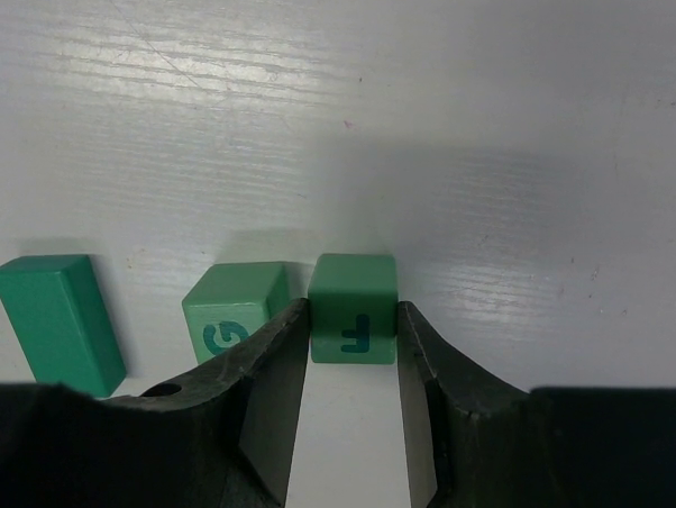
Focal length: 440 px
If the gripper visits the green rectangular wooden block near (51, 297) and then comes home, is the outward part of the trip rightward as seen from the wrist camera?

no

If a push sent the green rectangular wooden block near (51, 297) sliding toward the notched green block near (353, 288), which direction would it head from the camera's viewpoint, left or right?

right

